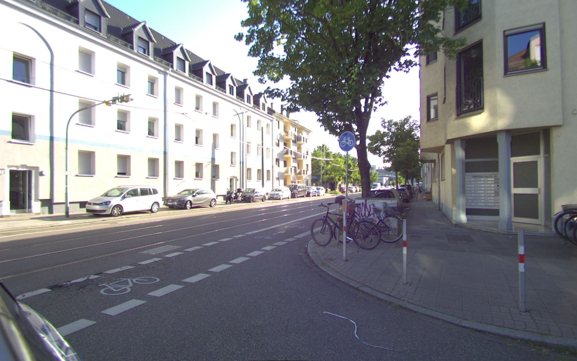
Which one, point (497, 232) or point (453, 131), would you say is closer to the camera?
point (497, 232)

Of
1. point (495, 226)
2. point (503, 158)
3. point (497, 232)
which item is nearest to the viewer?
point (497, 232)

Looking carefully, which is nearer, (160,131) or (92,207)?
(92,207)

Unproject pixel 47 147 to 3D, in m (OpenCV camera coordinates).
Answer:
(-13.10, -1.71, 16.61)

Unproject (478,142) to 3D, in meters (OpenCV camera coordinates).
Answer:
(7.11, -1.31, 10.94)

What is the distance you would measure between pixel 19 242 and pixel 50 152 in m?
10.6

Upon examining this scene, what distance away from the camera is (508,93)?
27.3ft

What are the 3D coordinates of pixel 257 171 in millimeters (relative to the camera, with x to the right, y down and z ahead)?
(-3366, -1030, 38892)

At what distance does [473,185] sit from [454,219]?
4.86 ft

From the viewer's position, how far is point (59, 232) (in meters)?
10.0

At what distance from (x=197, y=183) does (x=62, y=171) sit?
1150cm

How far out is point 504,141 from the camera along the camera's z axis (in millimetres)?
8599

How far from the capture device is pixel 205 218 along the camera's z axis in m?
13.6

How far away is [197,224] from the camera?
11646 millimetres

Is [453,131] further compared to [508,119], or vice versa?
[453,131]

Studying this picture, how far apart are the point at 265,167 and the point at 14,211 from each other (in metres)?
27.2

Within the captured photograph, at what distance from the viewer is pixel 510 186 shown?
8.57 meters

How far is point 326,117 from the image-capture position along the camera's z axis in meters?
9.33

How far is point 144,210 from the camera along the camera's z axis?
19.3 meters

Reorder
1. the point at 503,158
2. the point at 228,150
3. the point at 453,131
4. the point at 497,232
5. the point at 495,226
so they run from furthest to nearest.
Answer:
1. the point at 228,150
2. the point at 503,158
3. the point at 453,131
4. the point at 495,226
5. the point at 497,232

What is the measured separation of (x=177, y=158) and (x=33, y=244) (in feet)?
58.5

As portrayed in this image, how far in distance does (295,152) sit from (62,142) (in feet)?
120

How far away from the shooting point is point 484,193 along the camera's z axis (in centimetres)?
1085
